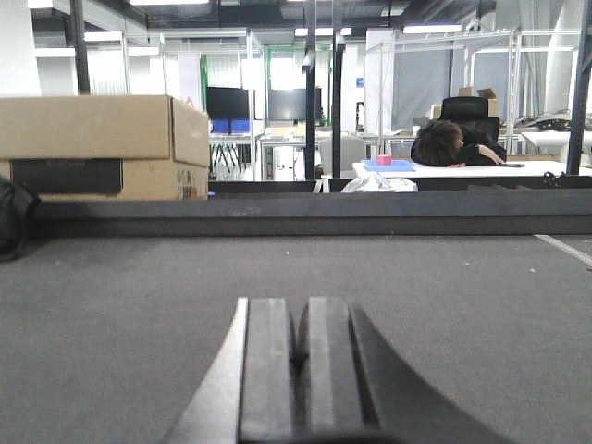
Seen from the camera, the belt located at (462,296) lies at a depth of 61 cm.
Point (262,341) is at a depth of 10 cm.
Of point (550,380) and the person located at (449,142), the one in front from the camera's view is point (550,380).
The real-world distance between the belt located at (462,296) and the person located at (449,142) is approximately 159 cm.
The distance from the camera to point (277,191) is 172 cm.
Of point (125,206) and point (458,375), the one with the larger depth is point (125,206).
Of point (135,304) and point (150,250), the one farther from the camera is point (150,250).
